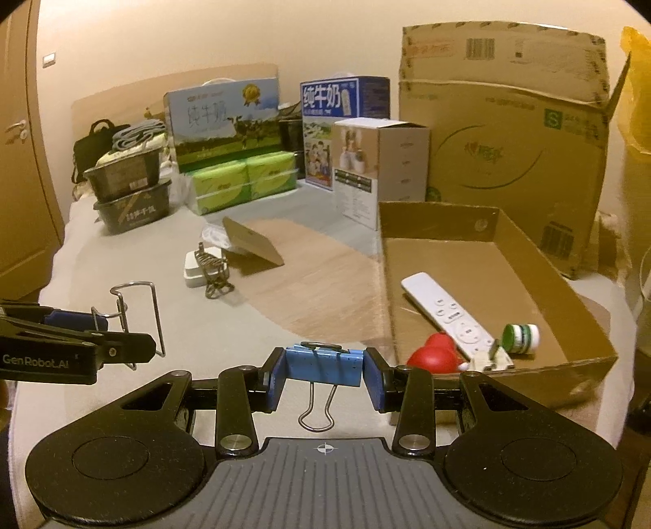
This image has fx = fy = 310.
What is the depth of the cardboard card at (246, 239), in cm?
45.3
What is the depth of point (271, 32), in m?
1.50
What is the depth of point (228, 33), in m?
1.36
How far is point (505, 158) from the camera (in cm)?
39.3
